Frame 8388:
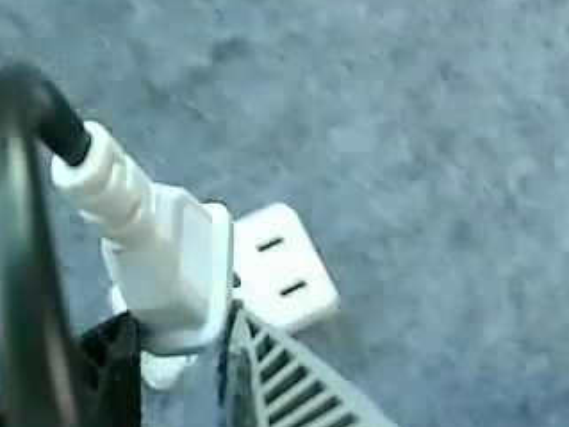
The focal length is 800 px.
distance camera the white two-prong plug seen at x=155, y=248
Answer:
Around 118 millimeters
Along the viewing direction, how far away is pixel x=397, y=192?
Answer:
Around 213 millimeters
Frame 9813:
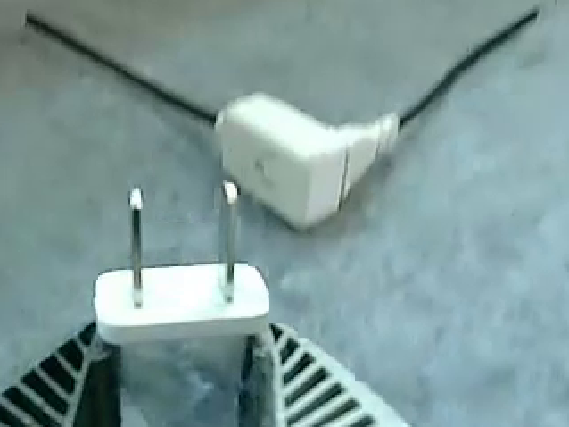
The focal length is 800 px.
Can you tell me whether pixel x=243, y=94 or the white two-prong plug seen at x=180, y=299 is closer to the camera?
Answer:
The white two-prong plug seen at x=180, y=299
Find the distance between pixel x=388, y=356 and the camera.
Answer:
Around 246 millimeters
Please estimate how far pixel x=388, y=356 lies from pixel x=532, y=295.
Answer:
Around 54 millimeters
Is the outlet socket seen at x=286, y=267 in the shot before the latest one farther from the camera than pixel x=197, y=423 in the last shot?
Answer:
Yep
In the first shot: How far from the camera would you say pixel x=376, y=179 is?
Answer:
Around 213 millimeters
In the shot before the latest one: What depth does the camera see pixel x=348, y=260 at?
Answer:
Around 208 millimeters
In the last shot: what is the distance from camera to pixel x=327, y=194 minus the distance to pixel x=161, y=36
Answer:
Around -107 millimeters
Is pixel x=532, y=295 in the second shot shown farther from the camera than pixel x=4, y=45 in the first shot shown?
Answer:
Yep
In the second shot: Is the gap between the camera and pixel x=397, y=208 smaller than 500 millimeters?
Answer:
Yep
